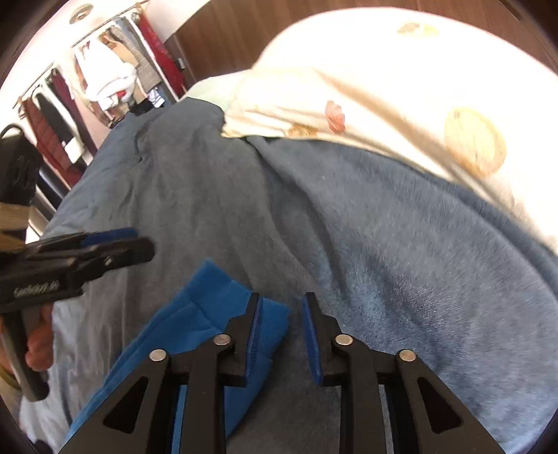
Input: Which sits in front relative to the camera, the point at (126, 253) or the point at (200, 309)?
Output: point at (126, 253)
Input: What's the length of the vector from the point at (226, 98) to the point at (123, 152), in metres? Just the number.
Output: 0.455
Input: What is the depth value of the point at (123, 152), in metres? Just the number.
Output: 0.527
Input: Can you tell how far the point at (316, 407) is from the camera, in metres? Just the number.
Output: 0.100
